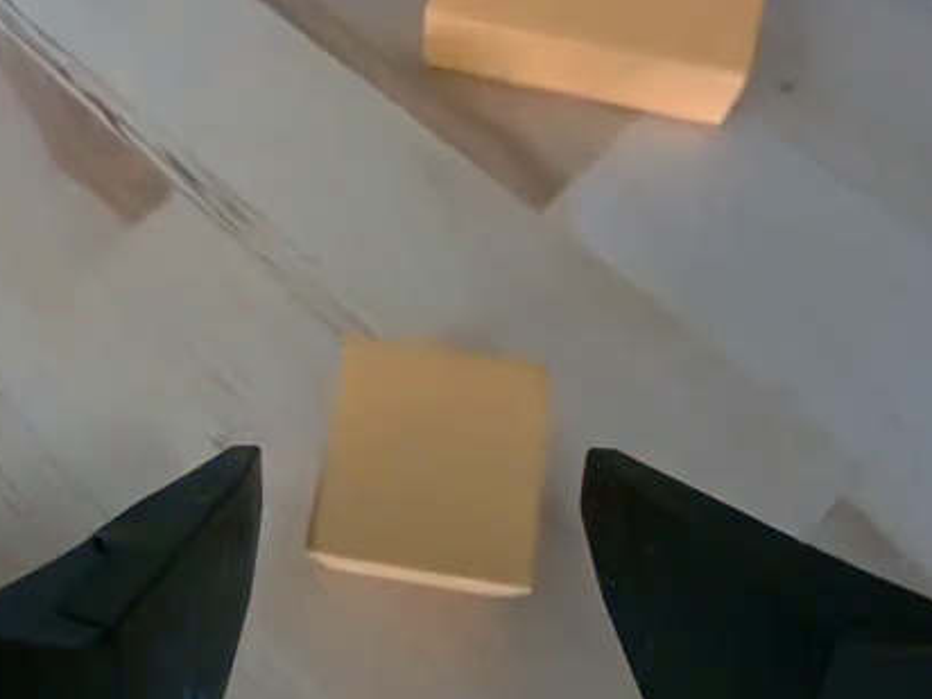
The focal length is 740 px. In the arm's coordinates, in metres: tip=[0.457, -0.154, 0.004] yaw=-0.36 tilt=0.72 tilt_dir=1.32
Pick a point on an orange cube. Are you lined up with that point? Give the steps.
Orange cube: at (433, 469)
Spot straight below the gripper: (436, 485)
Gap right in the picture ≈ 0.000 m
Gap up in the picture ≈ 0.000 m
Picture right, in the arm's axes = (cos(yaw), sin(yaw)) = (cos(-0.36), sin(-0.36)) = (0.936, -0.352)
Picture up, in the arm's axes = (-sin(yaw), cos(yaw)) = (0.352, 0.936)
Move = gap right × picture right + gap up × picture up = 0.000 × (0.936, -0.352) + 0.000 × (0.352, 0.936) = (0.000, 0.000) m
Goal = tip + move = (0.457, -0.154) + (0.000, 0.000) = (0.457, -0.154) m
Distance to move = √(0.000² + 0.000²) = 0.000 m
Lined up (within 0.02 m)? 0.000 < 0.02, so yes
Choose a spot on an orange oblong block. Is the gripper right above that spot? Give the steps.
Orange oblong block: at (596, 28)
Spot straight below the gripper: (436, 485)
Gap right in the picture ≈ 0.033 m
Gap up in the picture ≈ 0.085 m
Picture right, in the arm's axes = (cos(yaw), sin(yaw)) = (cos(-0.36), sin(-0.36)) = (0.936, -0.352)
Picture up, in the arm's axes = (-sin(yaw), cos(yaw)) = (0.352, 0.936)
Move = gap right × picture right + gap up × picture up = 0.033 × (0.936, -0.352) + 0.085 × (0.352, 0.936) = (0.061, 0.068) m
Goal = tip + move = (0.457, -0.154) + (0.061, 0.068) = (0.518, -0.086) m
Distance to move = √(0.061² + 0.068²) = 0.091 m
Lined up (within 0.02 m)? 0.091 ≥ 0.02, so no
